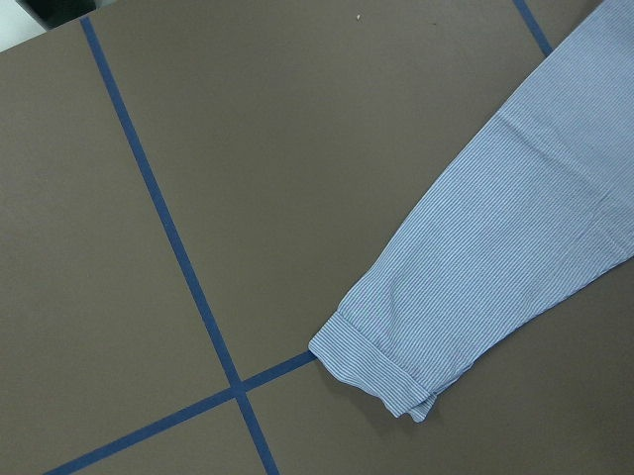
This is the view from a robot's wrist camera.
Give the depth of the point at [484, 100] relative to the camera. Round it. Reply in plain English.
17 inches.
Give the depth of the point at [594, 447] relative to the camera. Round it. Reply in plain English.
16 inches.
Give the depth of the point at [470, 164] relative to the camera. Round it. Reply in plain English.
17 inches.
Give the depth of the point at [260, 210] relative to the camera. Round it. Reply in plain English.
17 inches.
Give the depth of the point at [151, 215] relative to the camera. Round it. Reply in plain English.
17 inches.
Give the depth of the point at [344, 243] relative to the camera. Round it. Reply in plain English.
17 inches.
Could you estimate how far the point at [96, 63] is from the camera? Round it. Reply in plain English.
Roughly 18 inches from the viewpoint.
